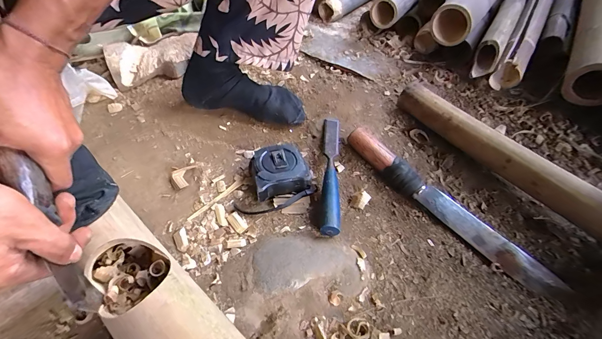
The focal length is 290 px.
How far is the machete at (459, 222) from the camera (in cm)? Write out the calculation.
Edge pixels: (348, 135), (558, 295)
Real span ≈ 38.2 cm
Span in the image = √((558 - 348)² + (295 - 135)²) = 264 px
Distance from the camera = focal length × real span / span in the image = 290 × 38.2 / 264 = 42.0 cm
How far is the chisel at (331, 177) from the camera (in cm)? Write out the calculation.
Edge pixels: (330, 118), (329, 236)
Real span ≈ 18.1 cm
Span in the image = √((330 - 329)² + (236 - 118)²) = 118 px
Distance from the camera = focal length × real span / span in the image = 290 × 18.1 / 118 = 44.5 cm
